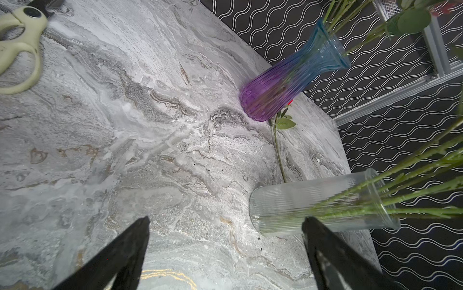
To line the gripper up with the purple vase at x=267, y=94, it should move 10 cm right and 0 cm up.
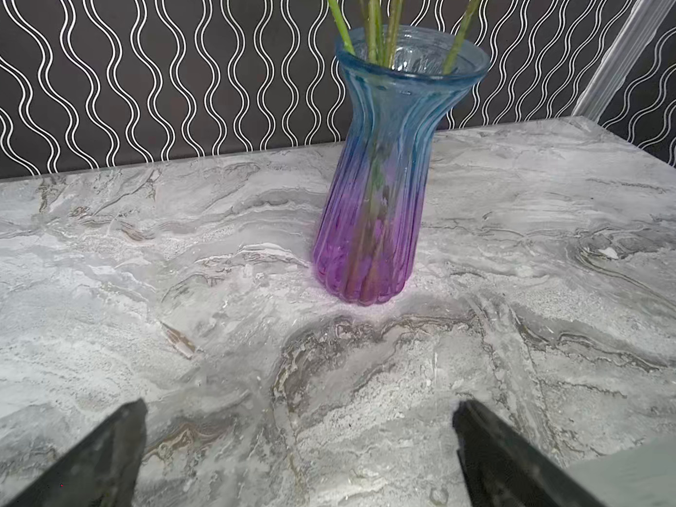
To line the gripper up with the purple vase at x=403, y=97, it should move 6 cm right and 7 cm up.
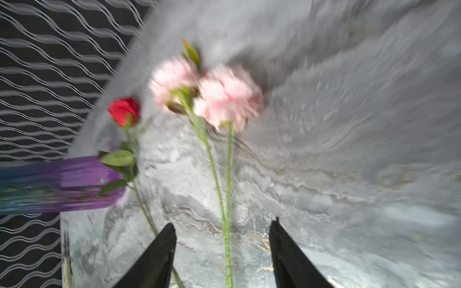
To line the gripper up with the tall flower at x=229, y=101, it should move 1 cm right and 5 cm up.
